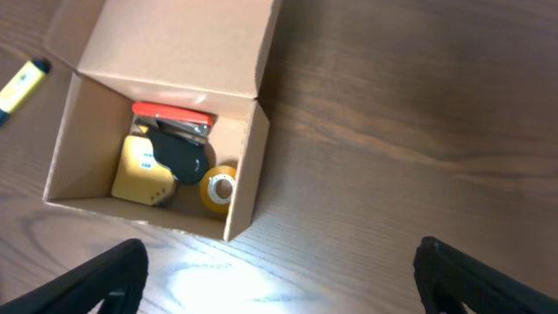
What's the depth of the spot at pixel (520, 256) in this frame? That's 318 mm.
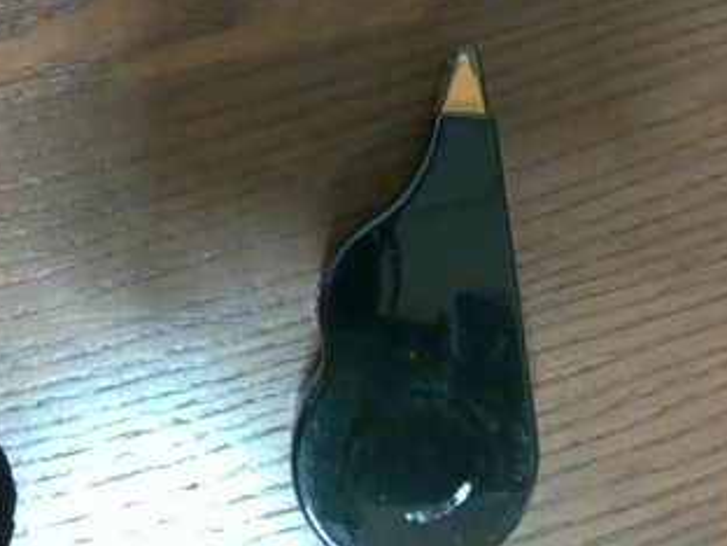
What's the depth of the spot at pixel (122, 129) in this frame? That's 145 mm.
